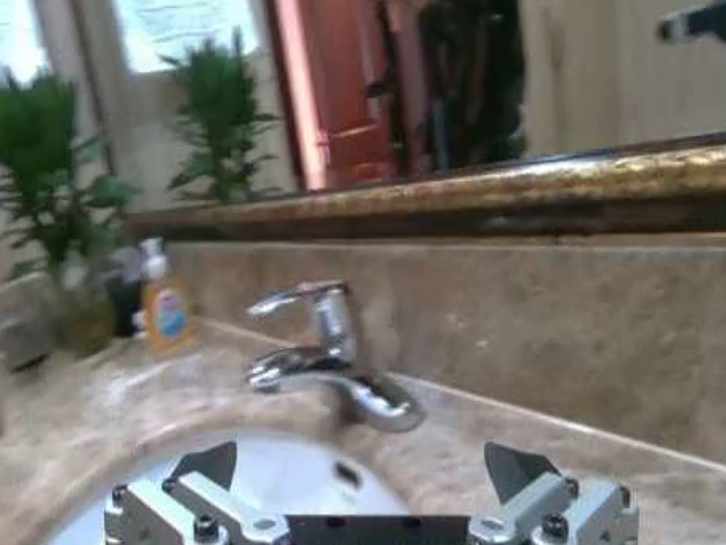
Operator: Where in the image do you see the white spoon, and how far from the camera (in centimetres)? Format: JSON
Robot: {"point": null, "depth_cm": null}
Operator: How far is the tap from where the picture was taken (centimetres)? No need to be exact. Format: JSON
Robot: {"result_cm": 54}
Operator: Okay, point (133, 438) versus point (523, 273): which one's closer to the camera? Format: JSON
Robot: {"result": "point (523, 273)"}
